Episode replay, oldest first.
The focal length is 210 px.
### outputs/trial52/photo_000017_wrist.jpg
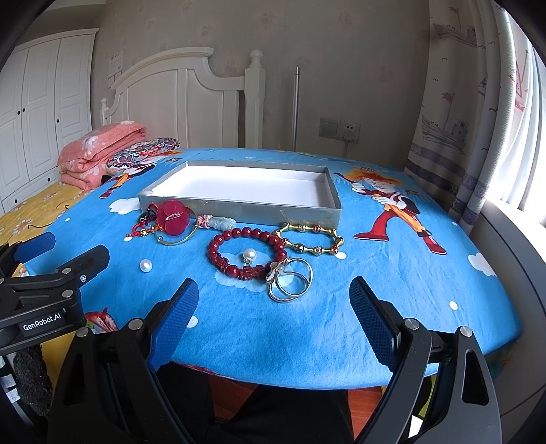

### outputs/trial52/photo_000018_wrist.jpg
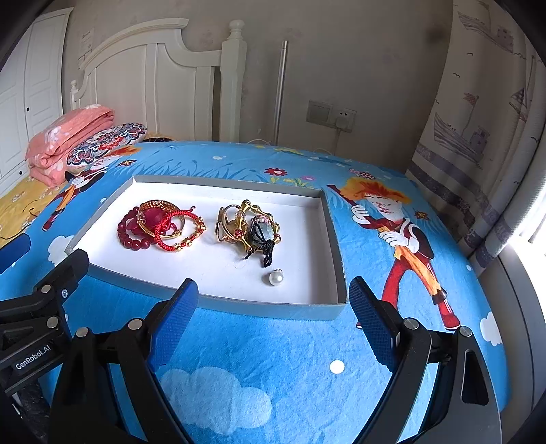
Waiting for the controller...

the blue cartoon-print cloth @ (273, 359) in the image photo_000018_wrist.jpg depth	14.1 cm.
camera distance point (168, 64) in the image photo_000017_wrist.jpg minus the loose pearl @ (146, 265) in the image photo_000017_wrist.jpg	63.9 cm.
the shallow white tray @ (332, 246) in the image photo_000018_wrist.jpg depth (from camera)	21.2 cm.
